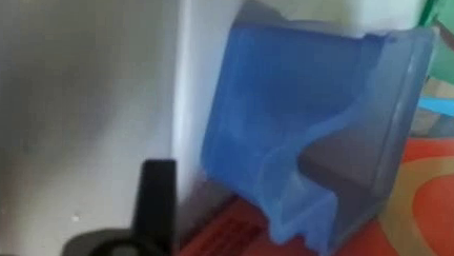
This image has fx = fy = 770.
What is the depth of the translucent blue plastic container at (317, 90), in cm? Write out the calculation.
Real span ~ 5.9 cm
Opposite edges: (275, 241), (333, 35)
Span in pixels = sqrt((333 - 275)**2 + (241 - 35)**2) = 214 px
Distance from the camera = focal length * real span / span in pixels = 770 * 5.9 / 214 = 21.2 cm
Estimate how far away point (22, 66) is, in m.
0.13
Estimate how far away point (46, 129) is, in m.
0.15
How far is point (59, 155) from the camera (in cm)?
15.5
